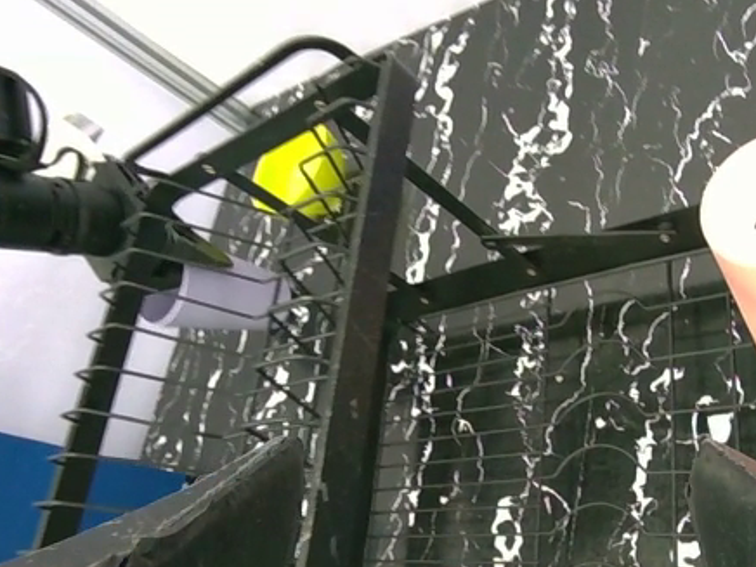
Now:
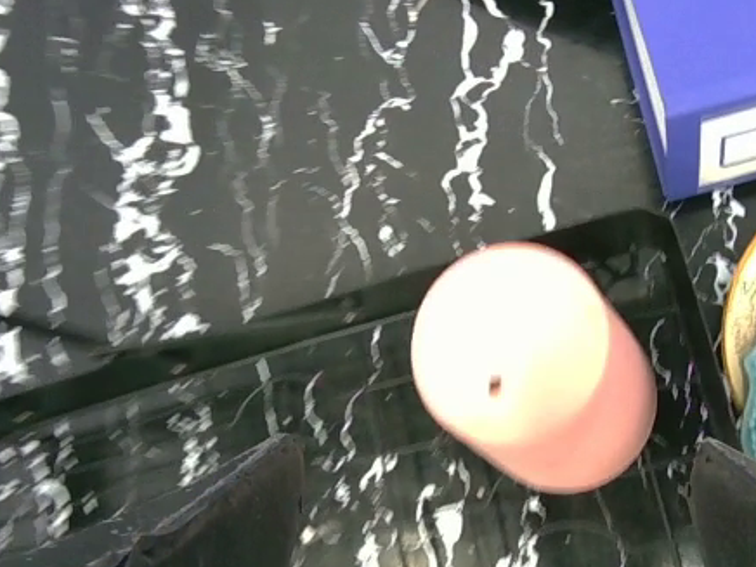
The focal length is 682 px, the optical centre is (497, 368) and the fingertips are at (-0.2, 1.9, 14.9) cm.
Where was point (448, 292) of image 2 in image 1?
[738, 161]
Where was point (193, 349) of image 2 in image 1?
[545, 255]
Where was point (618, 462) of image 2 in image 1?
out of view
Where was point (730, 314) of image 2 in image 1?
out of view
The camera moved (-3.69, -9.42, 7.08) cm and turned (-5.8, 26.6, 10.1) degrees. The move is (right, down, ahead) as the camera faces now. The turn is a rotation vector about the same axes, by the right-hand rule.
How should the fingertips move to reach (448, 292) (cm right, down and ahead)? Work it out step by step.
Match in image 1: (738, 161)
Lens distortion: small
Corrected for the turn = (738, 161) rotated by (5.8, -26.6, -10.1) degrees = (370, 81)
Disparity in y = 81 - 292 = -211 px
Pixels from centre = 81 - 368 = -287 px
Depth = (focal length * move down - pixels from centre * move ahead) / disparity = (682 * (-9.42) - (-287) * 7.08) / (-211) = (-6424.44 - (-2031.96)) / (-211) = -4392.48 / (-211) = 20.8 cm
Right of the camera = (x - centre x) * depth / focal length = (448 - 497) * 20.8 / 682 = -1.5 cm
Down from the camera = (y - centre y) * depth / focal length = (292 - 368) * 20.8 / 682 = -2.3 cm
From the fingertips = (right, down, depth) - fingertips = (-1.5, -2.3, 20.8) - (-0.2, 1.9, 14.9) = (-1.3, -4.2, 5.9) cm
Between the fingers? no
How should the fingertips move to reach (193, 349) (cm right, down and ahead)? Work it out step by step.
Match in image 1: (545, 255)
Lens distortion: small
Corrected for the turn = (545, 255) rotated by (5.8, -26.6, -10.1) degrees = (181, 191)
Disparity in y = 191 - 349 = -158 px
Pixels from centre = 191 - 368 = -177 px
Depth = (focal length * move down - pixels from centre * move ahead) / disparity = (682 * (-9.42) - (-177) * 7.08) / (-158) = (-6424.44 - (-1253.16)) / (-158) = -5171.28 / (-158) = 32.7 cm
Right of the camera = (x - centre x) * depth / focal length = (193 - 497) * 32.7 / 682 = -14.6 cm
Down from the camera = (y - centre y) * depth / focal length = (349 - 368) * 32.7 / 682 = -0.9 cm
From the fingertips = (right, down, depth) - fingertips = (-14.6, -0.9, 32.7) - (-0.2, 1.9, 14.9) = (-14.4, -2.8, 17.8) cm
Between the fingers? no
